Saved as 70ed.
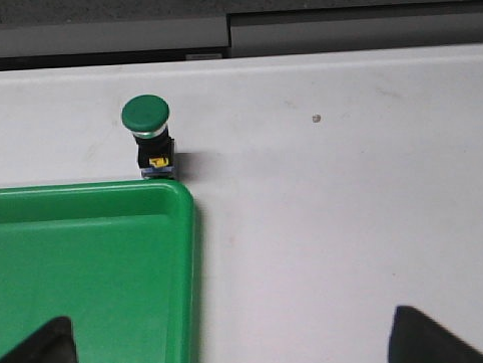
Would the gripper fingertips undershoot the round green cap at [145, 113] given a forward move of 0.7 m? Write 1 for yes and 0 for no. 0
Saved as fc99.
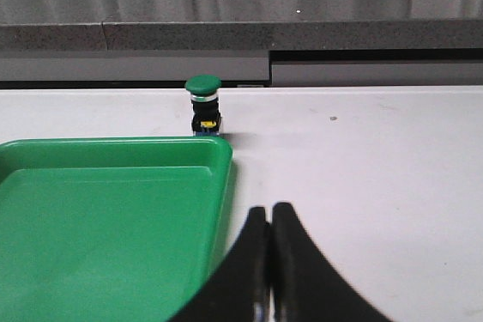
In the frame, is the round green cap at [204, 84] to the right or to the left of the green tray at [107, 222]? Right
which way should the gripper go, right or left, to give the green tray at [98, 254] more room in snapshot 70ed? Right
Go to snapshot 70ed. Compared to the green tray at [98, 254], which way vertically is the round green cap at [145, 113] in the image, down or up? Up
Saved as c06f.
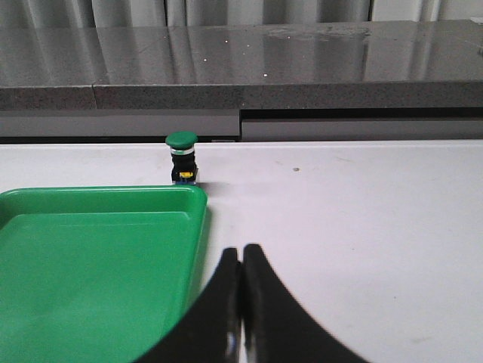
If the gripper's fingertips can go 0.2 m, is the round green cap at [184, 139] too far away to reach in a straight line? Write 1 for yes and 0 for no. 1
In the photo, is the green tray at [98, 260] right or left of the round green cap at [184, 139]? Left
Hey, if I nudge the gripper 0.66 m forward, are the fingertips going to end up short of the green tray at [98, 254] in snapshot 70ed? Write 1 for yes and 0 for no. 0
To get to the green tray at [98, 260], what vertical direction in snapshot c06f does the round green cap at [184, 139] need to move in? Down
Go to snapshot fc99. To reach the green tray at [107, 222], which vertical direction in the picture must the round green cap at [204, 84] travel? Down
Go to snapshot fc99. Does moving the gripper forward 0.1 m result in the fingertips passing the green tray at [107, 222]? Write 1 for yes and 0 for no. 0
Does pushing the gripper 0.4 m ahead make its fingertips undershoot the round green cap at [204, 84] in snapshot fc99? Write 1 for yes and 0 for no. 0
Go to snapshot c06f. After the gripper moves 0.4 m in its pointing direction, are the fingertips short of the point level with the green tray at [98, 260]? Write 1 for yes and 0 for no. 0
